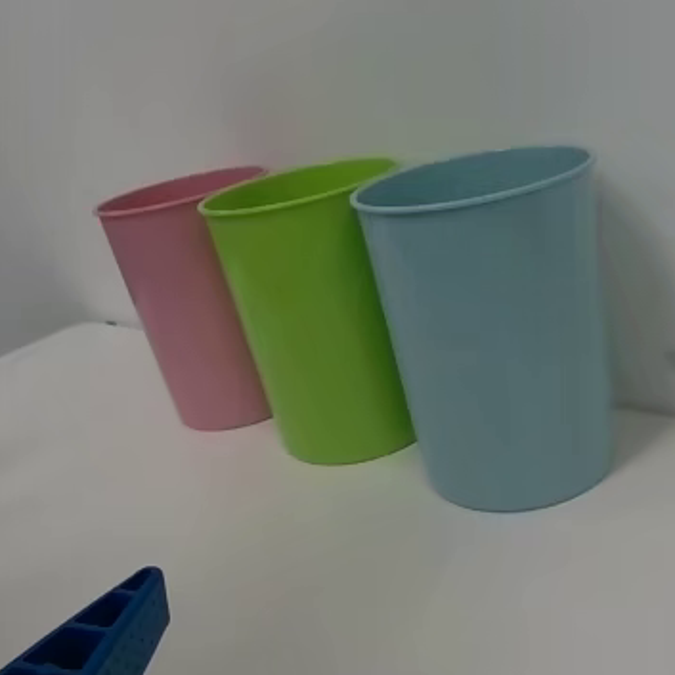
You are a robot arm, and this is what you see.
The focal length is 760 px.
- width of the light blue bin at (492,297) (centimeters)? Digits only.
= 14.1
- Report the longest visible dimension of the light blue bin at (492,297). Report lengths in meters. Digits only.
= 0.267
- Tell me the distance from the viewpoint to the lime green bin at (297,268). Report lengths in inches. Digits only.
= 21.9
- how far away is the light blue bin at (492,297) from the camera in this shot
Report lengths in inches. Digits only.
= 18.0
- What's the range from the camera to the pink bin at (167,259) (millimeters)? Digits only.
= 655
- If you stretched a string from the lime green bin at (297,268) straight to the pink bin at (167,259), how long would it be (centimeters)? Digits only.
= 16.8
